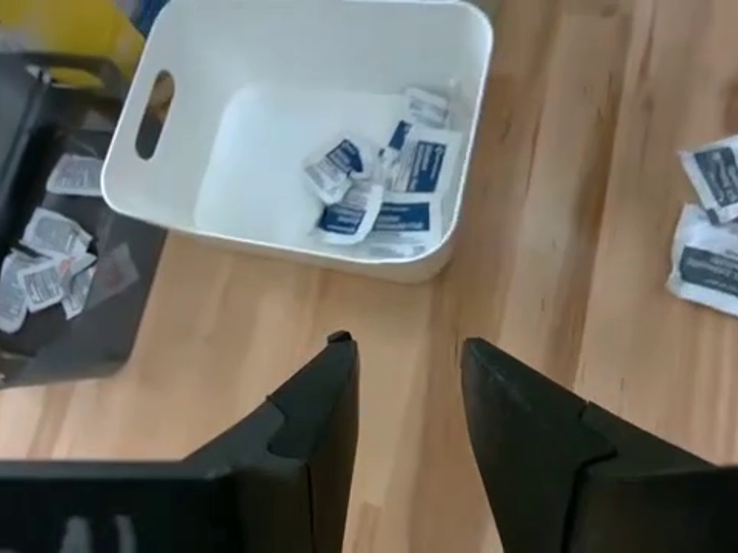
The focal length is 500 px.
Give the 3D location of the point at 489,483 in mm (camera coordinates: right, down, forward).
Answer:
(22, 37, 89)

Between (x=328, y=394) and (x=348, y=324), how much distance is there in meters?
0.230

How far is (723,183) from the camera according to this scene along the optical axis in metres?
0.276

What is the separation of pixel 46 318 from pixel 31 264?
40mm

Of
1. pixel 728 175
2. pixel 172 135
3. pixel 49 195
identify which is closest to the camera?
pixel 728 175

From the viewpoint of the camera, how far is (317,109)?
34.2cm

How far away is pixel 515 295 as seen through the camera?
0.948ft

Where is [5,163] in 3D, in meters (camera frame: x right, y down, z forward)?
(-0.264, -0.082, 0.360)

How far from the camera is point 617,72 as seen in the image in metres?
0.308

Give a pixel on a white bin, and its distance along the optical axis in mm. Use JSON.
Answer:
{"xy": [152, 114], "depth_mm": 297}

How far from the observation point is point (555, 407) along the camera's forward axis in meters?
0.072

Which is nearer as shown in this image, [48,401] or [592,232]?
[592,232]

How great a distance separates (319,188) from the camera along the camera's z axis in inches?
12.43

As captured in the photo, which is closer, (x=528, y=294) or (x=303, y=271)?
(x=528, y=294)

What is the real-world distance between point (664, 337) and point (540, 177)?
114 mm

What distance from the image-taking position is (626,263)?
28.0cm

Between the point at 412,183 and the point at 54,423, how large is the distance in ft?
0.940

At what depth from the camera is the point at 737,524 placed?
3.8 centimetres
